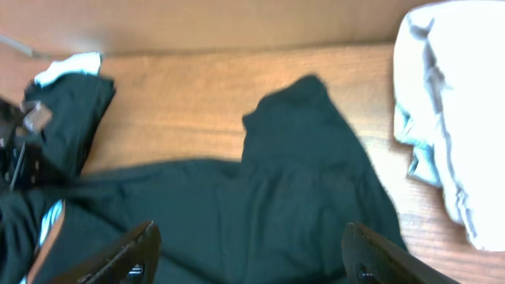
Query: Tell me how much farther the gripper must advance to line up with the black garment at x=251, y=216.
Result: Roughly 9.3 in.
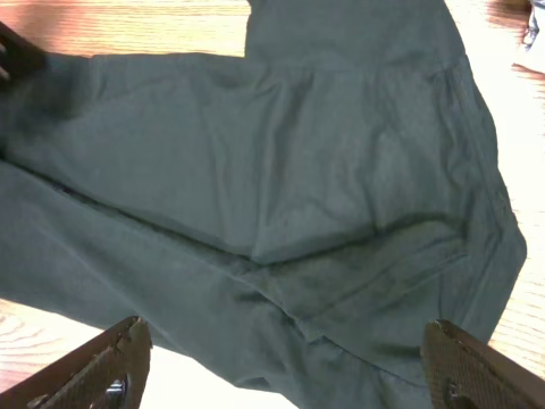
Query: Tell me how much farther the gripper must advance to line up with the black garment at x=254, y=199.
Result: Roughly 9.9 in.
